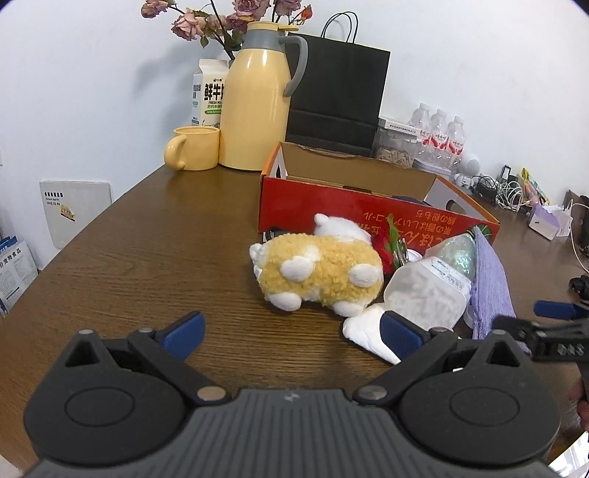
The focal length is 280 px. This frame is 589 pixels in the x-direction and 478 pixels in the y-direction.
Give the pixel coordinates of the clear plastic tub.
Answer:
(427, 291)

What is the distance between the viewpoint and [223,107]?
487 mm

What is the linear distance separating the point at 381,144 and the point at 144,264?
0.606 metres

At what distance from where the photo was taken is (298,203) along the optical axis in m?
0.298

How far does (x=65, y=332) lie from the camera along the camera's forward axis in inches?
6.10

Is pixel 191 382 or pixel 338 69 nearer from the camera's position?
pixel 191 382

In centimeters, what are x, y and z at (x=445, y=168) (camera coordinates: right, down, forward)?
(42.0, -21.2, 65.7)

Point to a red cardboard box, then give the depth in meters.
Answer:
[353,213], 0.302 meters

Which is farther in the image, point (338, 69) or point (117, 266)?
point (338, 69)

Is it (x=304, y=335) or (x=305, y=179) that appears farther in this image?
(x=305, y=179)

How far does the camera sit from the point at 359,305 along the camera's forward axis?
20.8 cm

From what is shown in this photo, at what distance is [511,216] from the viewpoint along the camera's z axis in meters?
0.655

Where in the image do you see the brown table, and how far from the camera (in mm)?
[154,235], 292 mm

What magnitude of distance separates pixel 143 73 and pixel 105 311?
2.553 feet

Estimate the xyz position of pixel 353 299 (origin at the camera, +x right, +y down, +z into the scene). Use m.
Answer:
(0.046, 0.041, 0.204)

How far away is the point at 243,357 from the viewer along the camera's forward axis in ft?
0.590

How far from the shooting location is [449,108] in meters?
0.674

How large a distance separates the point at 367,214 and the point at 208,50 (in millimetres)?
675

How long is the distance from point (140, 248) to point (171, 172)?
0.266 m

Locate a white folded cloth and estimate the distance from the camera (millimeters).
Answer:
[368, 327], 202 millimeters

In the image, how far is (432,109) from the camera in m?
0.681
